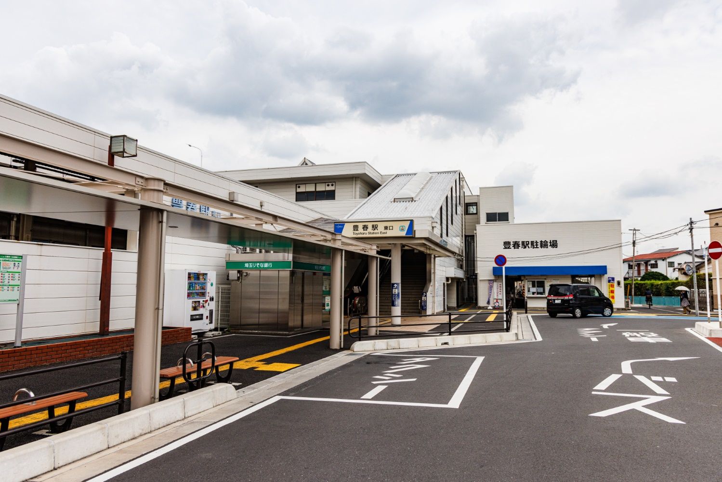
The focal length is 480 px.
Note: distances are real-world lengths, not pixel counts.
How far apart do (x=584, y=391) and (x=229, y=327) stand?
45.2 feet

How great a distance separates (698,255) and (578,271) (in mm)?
50886

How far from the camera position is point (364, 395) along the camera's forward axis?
781 centimetres

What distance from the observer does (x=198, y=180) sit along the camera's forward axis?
1805 cm

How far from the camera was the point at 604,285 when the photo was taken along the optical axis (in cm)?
3416

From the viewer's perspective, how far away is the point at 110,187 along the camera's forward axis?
6551 millimetres

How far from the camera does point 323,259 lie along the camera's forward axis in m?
19.9

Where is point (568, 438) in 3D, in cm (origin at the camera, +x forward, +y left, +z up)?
(553, -241, -229)

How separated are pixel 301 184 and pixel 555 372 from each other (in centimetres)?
2935

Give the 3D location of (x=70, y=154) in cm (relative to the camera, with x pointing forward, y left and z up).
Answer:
(538, 330, 98)

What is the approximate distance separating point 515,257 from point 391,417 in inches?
1269

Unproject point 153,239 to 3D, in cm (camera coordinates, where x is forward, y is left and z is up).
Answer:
(648, 282, 2)

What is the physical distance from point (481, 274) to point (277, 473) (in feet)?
112

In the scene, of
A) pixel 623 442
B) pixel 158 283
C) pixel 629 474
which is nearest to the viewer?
pixel 629 474

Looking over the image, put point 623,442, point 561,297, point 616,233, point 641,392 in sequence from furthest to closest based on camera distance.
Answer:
point 616,233 > point 561,297 > point 641,392 > point 623,442

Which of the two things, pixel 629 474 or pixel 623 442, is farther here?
pixel 623 442

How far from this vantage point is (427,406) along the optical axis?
7090 millimetres

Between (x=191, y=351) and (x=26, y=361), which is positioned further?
(x=191, y=351)

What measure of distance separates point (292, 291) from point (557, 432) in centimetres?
1324

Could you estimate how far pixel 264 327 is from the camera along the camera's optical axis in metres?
18.2

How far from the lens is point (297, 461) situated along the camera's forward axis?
4.84 m

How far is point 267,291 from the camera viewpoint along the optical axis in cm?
1819

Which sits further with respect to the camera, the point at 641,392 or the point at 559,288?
the point at 559,288
